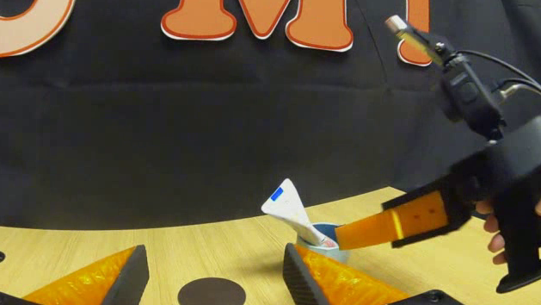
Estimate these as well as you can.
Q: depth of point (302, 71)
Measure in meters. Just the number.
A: 0.493
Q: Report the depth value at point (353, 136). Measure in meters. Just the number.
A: 0.620
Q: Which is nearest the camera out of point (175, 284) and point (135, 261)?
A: point (135, 261)
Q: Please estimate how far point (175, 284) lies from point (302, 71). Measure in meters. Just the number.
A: 0.472
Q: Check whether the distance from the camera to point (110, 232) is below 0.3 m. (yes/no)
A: no
